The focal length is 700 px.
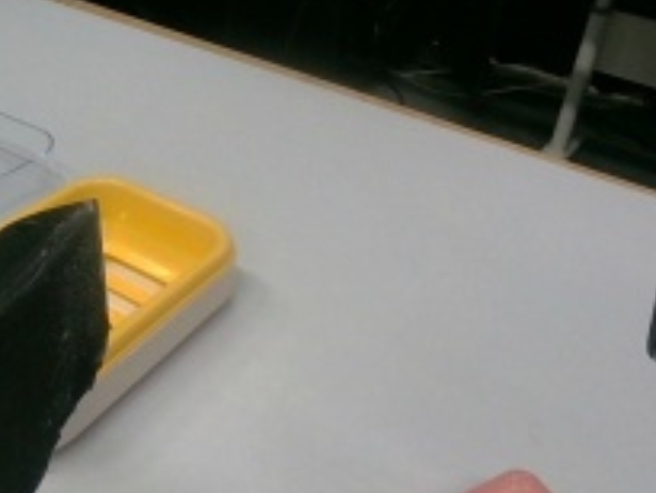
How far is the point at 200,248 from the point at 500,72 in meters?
1.843

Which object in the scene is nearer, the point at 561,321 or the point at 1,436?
the point at 1,436

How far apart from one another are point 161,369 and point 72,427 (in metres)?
0.052

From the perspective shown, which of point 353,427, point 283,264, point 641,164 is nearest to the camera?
point 353,427

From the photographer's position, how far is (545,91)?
6.748 feet

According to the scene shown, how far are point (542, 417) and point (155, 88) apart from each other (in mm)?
352

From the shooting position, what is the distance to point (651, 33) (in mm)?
1743

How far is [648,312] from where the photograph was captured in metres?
0.356

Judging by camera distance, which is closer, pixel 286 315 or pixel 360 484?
pixel 360 484

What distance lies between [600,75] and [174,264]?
1890mm

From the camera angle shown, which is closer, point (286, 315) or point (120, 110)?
point (286, 315)

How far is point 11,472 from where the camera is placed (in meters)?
0.067

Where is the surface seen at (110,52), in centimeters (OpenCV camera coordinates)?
(-17.4, -15.5, 54.2)

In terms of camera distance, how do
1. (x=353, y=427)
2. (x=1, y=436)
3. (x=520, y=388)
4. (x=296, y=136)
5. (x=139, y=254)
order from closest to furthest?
(x=1, y=436)
(x=353, y=427)
(x=520, y=388)
(x=139, y=254)
(x=296, y=136)

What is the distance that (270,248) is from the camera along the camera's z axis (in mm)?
364

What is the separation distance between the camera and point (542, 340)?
1.085 ft

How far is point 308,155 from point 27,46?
265 mm

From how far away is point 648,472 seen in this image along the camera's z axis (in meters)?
0.277

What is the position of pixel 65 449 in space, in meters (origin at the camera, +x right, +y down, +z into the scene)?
(-0.097, 0.075, 0.257)

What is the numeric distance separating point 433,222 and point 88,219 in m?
0.330

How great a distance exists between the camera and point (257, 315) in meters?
0.323

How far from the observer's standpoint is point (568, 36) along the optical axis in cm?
188.2

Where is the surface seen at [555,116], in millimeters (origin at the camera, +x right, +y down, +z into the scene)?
(625, -359, 1917)
